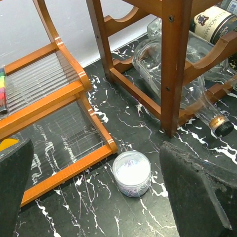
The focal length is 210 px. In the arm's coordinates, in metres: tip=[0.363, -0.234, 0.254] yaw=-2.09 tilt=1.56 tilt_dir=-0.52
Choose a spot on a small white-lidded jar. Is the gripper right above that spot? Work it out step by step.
Small white-lidded jar: pixel (132, 172)
Spot straight below the gripper: (126, 226)
Error right in the image ≈ 0.018 m
Error up in the image ≈ 0.062 m
Image right, in the arm's axes = (cos(yaw), sin(yaw)) = (cos(-2.09), sin(-2.09)) = (-0.496, -0.868)
Image up, in the arm's axes = (-sin(yaw), cos(yaw)) = (0.868, -0.496)
Move = error right * image right + error up * image up = 0.018 * (-0.496, -0.868) + 0.062 * (0.868, -0.496) = (0.045, -0.046) m
Goal = tip + move = (0.363, -0.234) + (0.045, -0.046) = (0.408, -0.280) m
Distance to move = sqrt(0.045^2 + (-0.046)^2) = 0.064 m
Lined up (within 0.02 m)? 0.064 >= 0.02, so no
